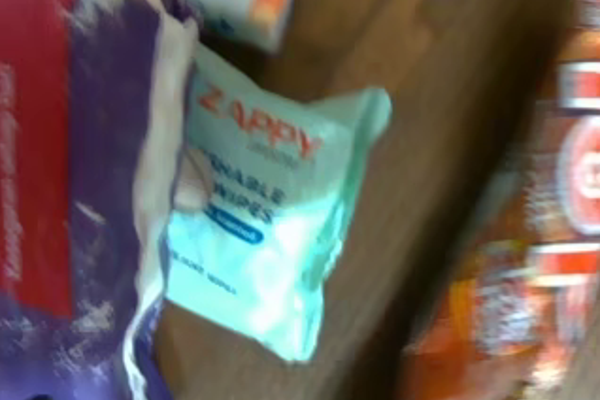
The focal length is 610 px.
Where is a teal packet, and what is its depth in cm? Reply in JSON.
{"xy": [255, 246], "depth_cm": 16.0}
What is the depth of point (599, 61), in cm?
16.2
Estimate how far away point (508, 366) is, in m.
0.165
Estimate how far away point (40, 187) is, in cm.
10.4
